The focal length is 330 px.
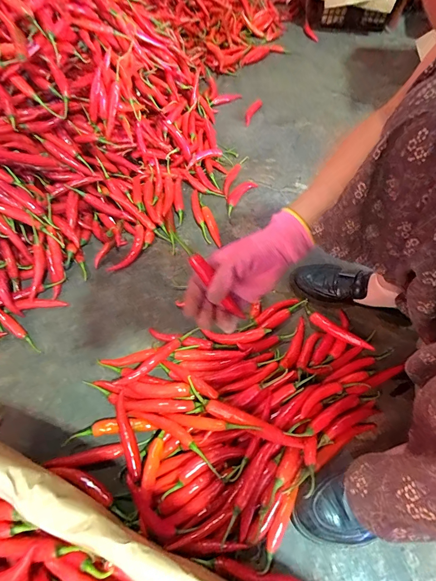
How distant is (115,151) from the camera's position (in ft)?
2.42

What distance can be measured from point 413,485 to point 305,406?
332mm

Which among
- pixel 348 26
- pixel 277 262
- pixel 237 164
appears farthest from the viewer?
pixel 348 26

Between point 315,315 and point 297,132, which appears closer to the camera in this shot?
point 315,315

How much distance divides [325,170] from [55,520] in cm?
46.7

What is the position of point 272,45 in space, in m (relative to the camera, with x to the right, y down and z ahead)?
(0.201, -0.907, 1.207)

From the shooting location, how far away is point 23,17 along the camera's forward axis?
558 mm

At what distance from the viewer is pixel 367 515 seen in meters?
0.21

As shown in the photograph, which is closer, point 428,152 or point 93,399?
point 428,152

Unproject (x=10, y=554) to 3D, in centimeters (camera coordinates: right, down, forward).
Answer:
(-21.2, 27.0, 33.2)

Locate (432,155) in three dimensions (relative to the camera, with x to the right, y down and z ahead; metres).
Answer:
(0.157, -0.099, 0.239)

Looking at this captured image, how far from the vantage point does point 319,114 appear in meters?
1.00

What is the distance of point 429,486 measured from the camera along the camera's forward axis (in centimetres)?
17.2

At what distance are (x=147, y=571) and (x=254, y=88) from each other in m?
1.21

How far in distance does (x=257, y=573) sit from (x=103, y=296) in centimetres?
50.6

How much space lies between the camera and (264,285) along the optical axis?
16.22 inches

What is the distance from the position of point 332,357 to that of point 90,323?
44.7cm

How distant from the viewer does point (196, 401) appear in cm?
51.9

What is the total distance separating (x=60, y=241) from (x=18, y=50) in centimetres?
32.2

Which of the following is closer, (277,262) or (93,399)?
(277,262)

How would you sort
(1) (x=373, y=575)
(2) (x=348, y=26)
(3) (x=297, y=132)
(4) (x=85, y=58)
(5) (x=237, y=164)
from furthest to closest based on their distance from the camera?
1. (2) (x=348, y=26)
2. (3) (x=297, y=132)
3. (5) (x=237, y=164)
4. (4) (x=85, y=58)
5. (1) (x=373, y=575)

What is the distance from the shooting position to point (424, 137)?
0.24 m

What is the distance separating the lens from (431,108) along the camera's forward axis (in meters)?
0.24
